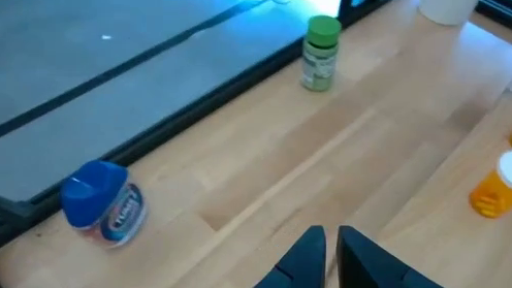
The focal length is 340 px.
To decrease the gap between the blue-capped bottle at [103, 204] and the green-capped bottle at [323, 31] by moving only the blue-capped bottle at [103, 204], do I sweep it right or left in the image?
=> Right.
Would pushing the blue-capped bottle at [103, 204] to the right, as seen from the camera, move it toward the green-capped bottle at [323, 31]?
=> Yes.
